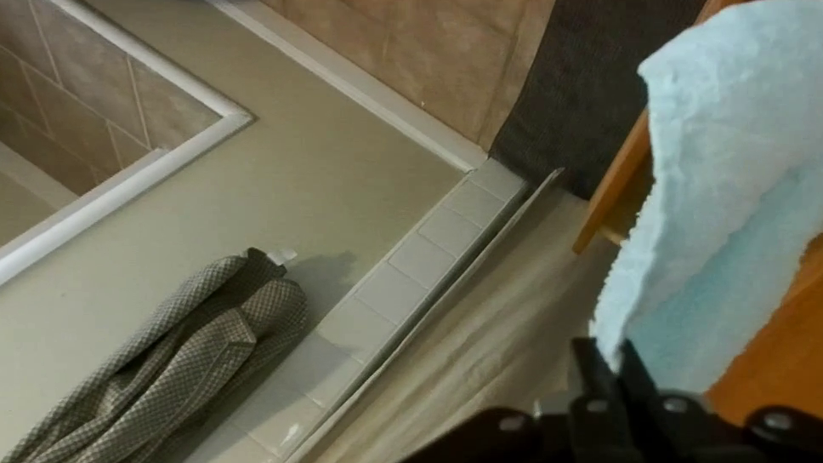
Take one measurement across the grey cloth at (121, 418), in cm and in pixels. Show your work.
Physical size ≈ 17.1 cm
Edges: (86, 379), (158, 459)
Size in the image = √((158 - 86)² + (459 - 379)²) = 108 px
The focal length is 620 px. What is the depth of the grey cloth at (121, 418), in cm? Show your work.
Depth = focal length · physical size / size in the image = 620 · 17.1 / 108 = 98.2 cm
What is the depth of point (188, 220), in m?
1.335
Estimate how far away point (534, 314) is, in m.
1.227
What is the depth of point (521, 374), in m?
1.155
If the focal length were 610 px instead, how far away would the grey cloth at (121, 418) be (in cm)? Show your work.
Depth = focal length · physical size / size in the image = 610 · 17.1 / 108 = 96.6 cm
